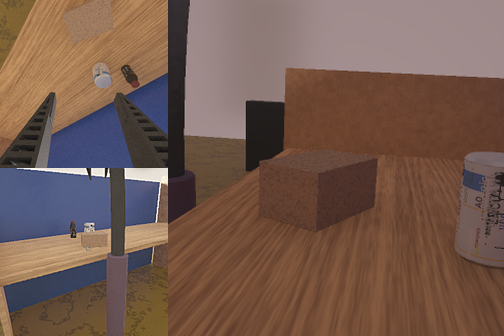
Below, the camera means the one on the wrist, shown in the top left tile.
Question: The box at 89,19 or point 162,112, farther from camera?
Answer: point 162,112

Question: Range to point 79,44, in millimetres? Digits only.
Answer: 456

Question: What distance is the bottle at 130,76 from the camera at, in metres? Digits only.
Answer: 0.471

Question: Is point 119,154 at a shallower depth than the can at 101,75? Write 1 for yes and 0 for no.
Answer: 0

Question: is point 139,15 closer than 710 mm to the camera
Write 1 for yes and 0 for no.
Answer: 1

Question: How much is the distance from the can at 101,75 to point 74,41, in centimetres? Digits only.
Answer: 17.0

